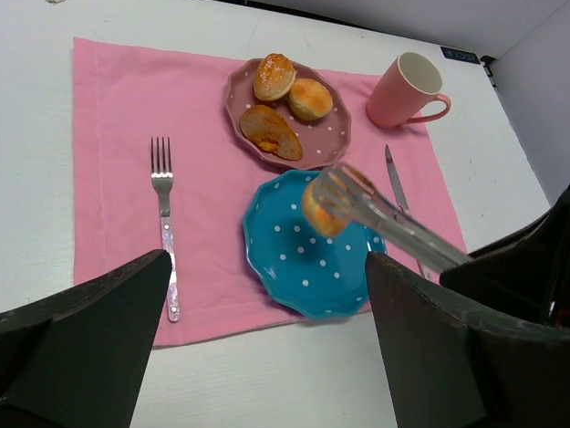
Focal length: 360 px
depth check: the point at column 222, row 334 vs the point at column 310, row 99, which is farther the point at column 310, row 99
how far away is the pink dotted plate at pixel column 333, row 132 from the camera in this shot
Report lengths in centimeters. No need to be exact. about 55 cm
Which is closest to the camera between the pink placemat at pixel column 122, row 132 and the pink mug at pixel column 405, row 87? the pink placemat
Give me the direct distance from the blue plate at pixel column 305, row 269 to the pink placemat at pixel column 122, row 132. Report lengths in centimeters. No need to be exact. about 28 cm
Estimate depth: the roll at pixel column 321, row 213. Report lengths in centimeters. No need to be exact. about 37 cm
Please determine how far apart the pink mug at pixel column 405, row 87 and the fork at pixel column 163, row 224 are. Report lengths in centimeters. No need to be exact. about 38 cm
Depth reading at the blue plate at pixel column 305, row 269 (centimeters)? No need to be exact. about 44 cm
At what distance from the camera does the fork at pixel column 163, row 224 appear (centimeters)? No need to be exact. about 40 cm
